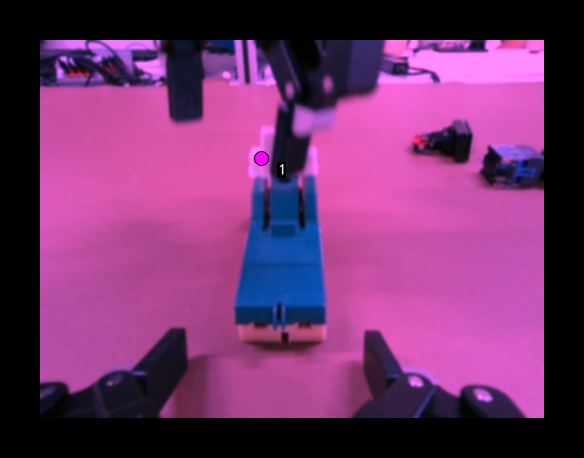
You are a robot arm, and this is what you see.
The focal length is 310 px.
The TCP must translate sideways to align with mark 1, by 1.1 cm to the left.
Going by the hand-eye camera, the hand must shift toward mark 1 up.
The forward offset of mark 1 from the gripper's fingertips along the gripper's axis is 3.9 cm.
